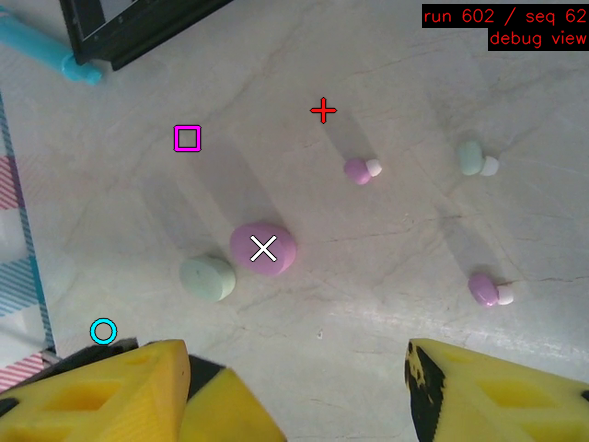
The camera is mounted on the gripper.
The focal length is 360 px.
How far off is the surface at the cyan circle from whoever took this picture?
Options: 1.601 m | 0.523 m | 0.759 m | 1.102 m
0.523 m
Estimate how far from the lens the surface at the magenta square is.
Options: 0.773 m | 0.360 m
0.360 m
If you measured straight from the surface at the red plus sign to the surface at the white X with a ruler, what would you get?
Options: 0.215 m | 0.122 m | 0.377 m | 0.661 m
0.122 m
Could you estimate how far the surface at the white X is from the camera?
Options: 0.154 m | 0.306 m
0.306 m
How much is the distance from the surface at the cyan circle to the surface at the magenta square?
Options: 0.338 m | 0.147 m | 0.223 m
0.338 m
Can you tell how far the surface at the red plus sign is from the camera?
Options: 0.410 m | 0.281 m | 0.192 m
0.281 m
